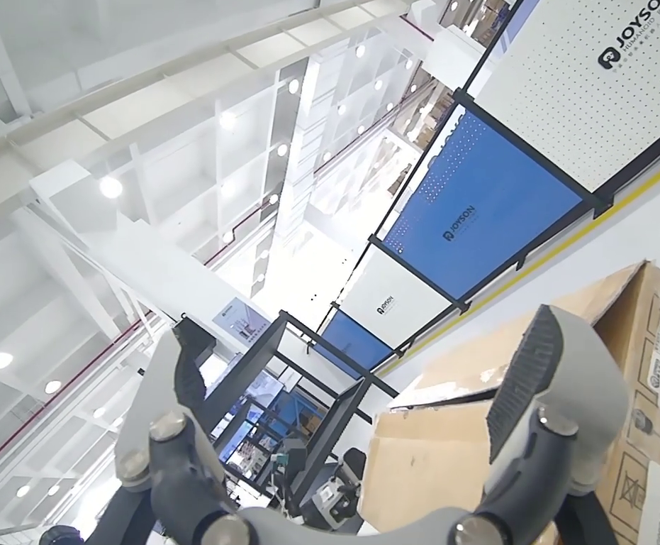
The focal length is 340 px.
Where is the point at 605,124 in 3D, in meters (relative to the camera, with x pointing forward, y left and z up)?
(1.796, -1.565, 0.850)

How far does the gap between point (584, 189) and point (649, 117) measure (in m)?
0.52

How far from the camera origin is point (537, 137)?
6.699 ft

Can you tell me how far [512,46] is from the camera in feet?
5.95

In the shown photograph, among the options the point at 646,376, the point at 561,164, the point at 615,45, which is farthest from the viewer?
the point at 561,164

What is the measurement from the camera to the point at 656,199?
1571mm

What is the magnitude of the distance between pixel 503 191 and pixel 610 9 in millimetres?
1135

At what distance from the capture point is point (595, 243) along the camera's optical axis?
74.38 inches

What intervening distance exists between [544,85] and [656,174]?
816mm

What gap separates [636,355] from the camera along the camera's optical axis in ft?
0.58

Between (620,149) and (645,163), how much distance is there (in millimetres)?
165

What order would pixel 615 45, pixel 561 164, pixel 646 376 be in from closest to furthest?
pixel 646 376 < pixel 615 45 < pixel 561 164

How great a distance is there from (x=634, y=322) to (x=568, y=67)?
7.234ft

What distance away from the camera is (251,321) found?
4.06m

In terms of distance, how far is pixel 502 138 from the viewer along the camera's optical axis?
212.6cm

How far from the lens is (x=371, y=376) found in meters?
1.02

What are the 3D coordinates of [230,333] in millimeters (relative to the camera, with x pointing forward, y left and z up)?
(3991, 1141, -740)

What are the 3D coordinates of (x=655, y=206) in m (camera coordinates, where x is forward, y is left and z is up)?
(1.545, -1.652, 0.337)

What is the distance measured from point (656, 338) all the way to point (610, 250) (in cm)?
200.1

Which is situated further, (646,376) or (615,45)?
(615,45)

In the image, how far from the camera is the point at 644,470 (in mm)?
149

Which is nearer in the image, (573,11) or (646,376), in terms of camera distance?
(646,376)
